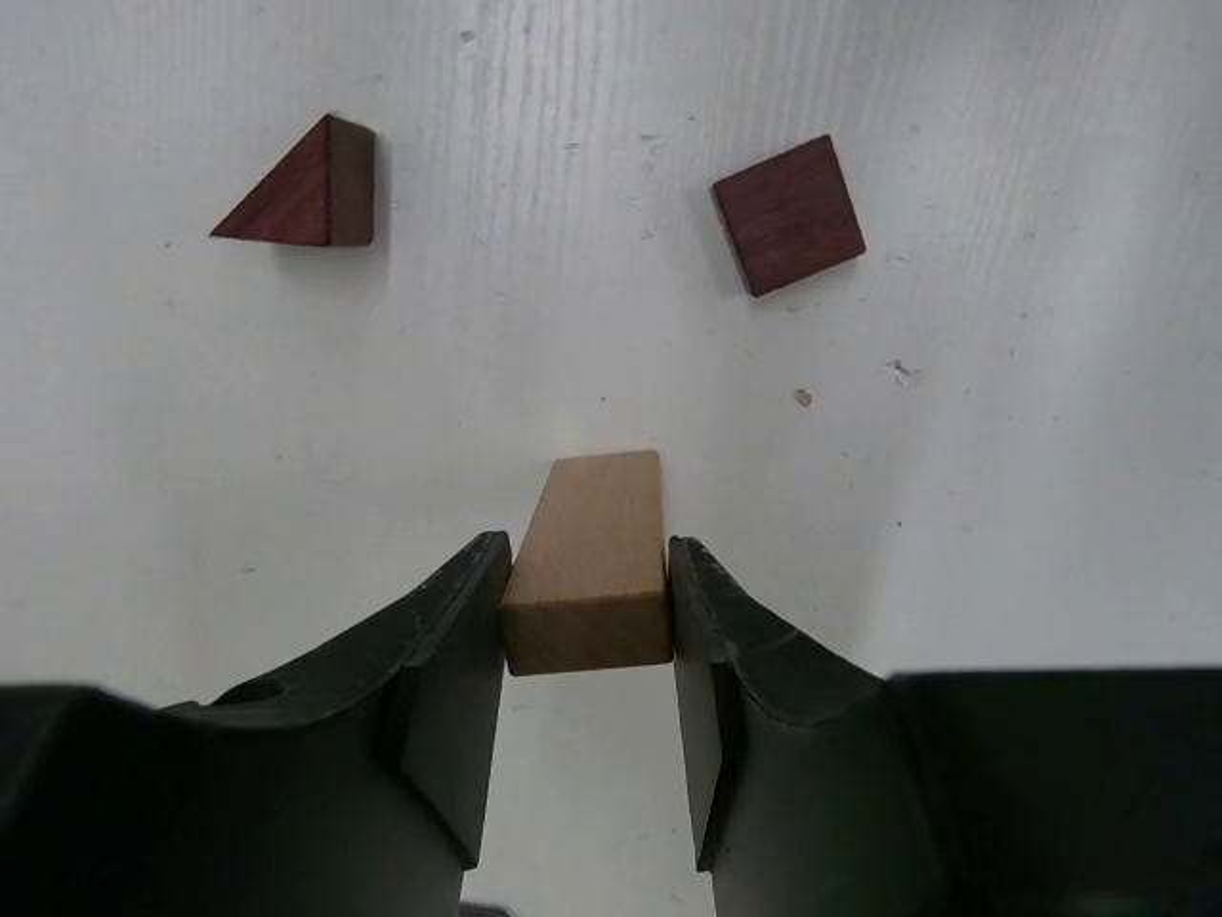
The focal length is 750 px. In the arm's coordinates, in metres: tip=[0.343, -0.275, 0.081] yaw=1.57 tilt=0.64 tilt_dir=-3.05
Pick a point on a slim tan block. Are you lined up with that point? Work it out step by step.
Slim tan block: pixel (583, 606)
Where the gripper would land if lowered straight down: (587, 550)
Offset right in the picture ≈ 0.002 m
Offset up in the picture ≈ -0.002 m
Picture right, in the arm's axes = (cos(yaw), sin(yaw)) = (cos(1.57), sin(1.57)) = (0.001, 1.000)
Picture up, in the arm's axes = (-sin(yaw), cos(yaw)) = (-1.000, 0.001)
Move = offset right · picture right + offset up · picture up = 0.002 · (0.001, 1.000) + (-0.002) · (-1.000, 0.001) = (0.002, 0.002) m
Target = tip + move = (0.343, -0.275) + (0.002, 0.002) = (0.345, -0.273) m
Distance to move = √(0.002² + 0.002²) = 0.003 m
Lined up (within 0.02 m)? 0.003 < 0.02, so yes
